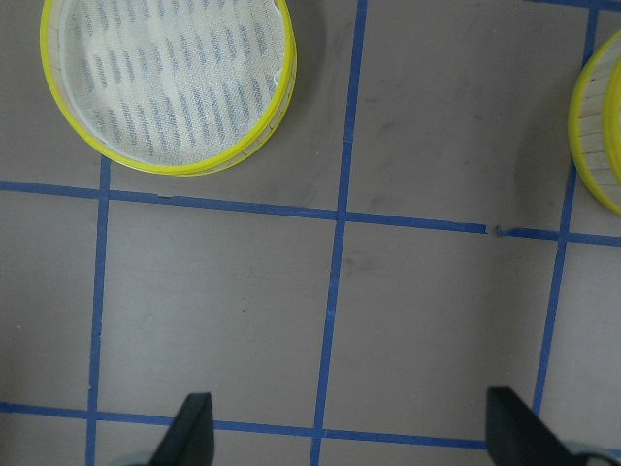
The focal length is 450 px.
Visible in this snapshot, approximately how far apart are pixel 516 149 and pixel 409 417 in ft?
1.021

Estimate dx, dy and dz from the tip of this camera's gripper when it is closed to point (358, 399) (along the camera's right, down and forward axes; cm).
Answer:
(3.5, 12.5, 33.0)

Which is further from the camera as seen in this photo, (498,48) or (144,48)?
(498,48)

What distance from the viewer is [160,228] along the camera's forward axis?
0.464m

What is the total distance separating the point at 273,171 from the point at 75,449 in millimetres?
372

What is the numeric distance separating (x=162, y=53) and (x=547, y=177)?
406 millimetres

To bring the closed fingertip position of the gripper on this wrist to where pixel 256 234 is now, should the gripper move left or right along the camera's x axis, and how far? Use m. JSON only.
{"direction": "left", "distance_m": 0.073}

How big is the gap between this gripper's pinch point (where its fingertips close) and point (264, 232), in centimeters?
32.0

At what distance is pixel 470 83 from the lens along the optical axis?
0.458 meters

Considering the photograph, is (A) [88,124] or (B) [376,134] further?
(B) [376,134]

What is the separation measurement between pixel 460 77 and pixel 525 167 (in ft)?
0.381

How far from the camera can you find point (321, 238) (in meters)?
0.470

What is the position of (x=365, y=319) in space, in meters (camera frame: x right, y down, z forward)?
(0.052, 0.096, 0.481)

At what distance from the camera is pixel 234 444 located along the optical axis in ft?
1.611

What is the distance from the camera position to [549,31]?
455 mm

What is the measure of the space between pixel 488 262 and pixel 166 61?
0.382 m

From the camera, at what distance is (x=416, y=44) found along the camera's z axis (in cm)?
45.2

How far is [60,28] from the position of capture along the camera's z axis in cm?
39.8

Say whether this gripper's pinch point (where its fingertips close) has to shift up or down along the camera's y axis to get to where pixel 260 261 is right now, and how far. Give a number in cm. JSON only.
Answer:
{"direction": "up", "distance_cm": 2.7}

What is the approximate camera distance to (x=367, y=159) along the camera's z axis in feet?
1.518

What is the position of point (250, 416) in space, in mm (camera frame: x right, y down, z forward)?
(-71, 204, 488)

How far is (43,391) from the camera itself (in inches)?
18.86

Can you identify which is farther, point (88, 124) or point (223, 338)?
point (223, 338)

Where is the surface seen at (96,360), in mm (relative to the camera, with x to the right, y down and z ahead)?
(-235, 139, 477)

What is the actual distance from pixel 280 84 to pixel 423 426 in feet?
1.277
